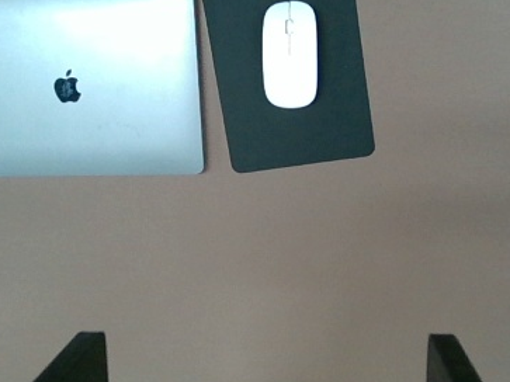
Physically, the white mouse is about 4.4 inches in length.
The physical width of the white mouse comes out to 2.2 inches.
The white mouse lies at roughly 22.6 inches from the camera.
